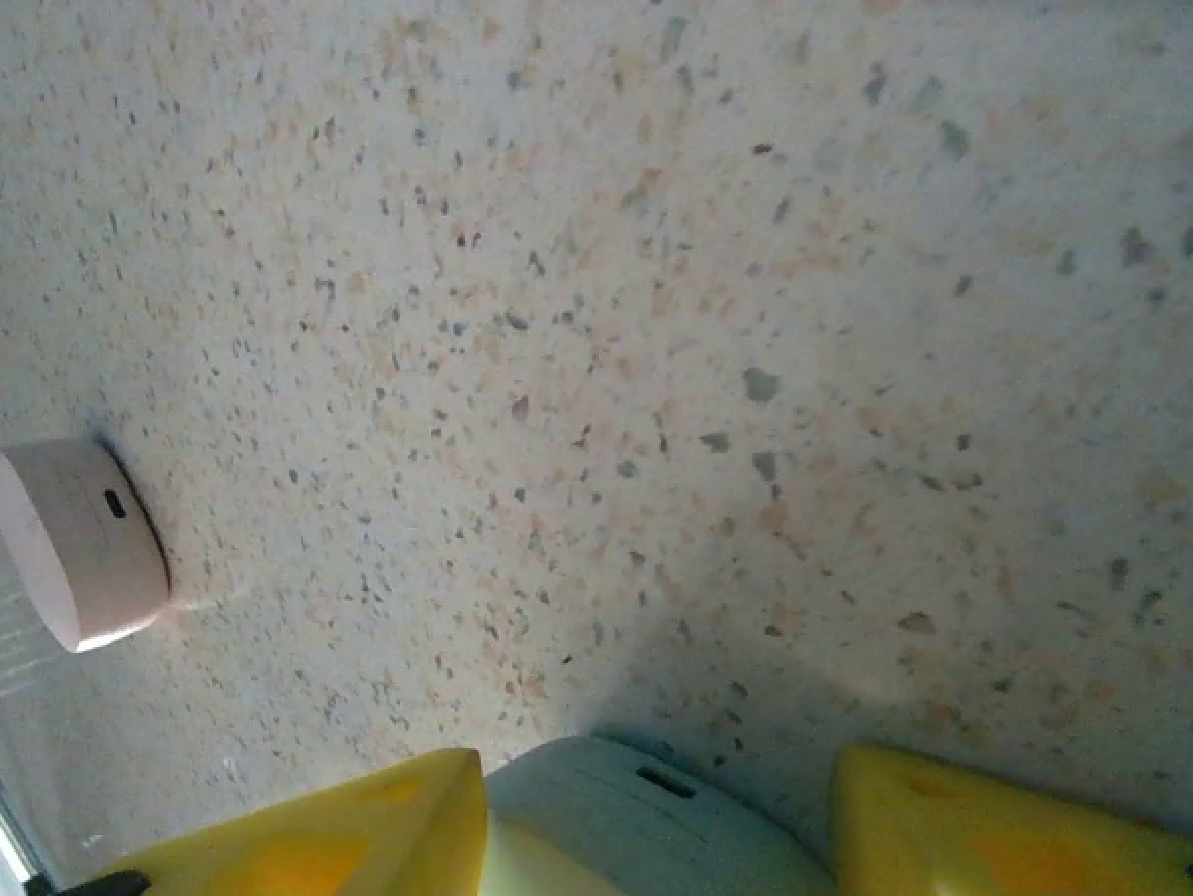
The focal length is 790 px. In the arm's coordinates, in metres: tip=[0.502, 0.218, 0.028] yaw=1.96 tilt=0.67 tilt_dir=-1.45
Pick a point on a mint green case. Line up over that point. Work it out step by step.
Mint green case: at (644, 850)
Spot straight below the gripper: (719, 735)
Offset right in the picture ≈ 0.000 m
Offset up in the picture ≈ -0.007 m
Picture right, in the arm's axes = (cos(yaw), sin(yaw)) = (cos(1.96), sin(1.96)) = (-0.379, 0.925)
Picture up, in the arm's axes = (-sin(yaw), cos(yaw)) = (-0.925, -0.379)
Move = offset right * picture right + offset up * picture up = 0.000 * (-0.379, 0.925) + (-0.007) * (-0.925, -0.379) = (0.006, 0.003) m
New position = tip + move = (0.502, 0.218) + (0.006, 0.003) = (0.508, 0.221) m
Distance to move = sqrt(0.006^2 + 0.003^2) = 0.007 m
Lined up before moving (within 0.02 m)? 0.007 < 0.02, so yes
